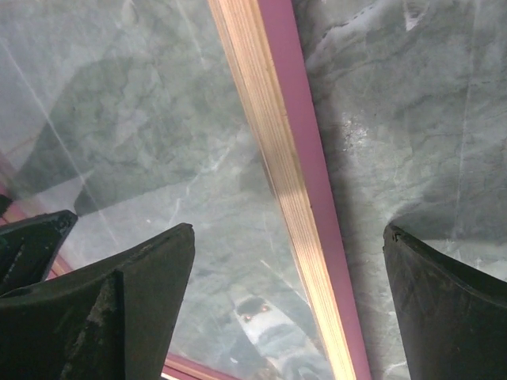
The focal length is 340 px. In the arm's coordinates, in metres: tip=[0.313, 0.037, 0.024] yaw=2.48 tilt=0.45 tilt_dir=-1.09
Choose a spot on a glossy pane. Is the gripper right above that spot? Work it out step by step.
Glossy pane: at (104, 127)
Going straight down, the gripper lands at: (287, 231)
Gap right in the image ≈ -0.116 m
Gap up in the image ≈ 0.019 m
Image right, in the arm's axes = (cos(yaw), sin(yaw)) = (cos(2.48), sin(2.48)) = (-0.789, 0.614)
Image up, in the arm's axes = (-sin(yaw), cos(yaw)) = (-0.614, -0.789)
Move = gap right × image right + gap up × image up = -0.116 × (-0.789, 0.614) + 0.019 × (-0.614, -0.789) = (0.080, -0.086) m
Goal = tip + move = (0.313, 0.037) + (0.080, -0.086) = (0.393, -0.049) m
Distance to move = √(0.080² + (-0.086)²) = 0.117 m
Lined up (within 0.02 m)? 0.117 ≥ 0.02, so no
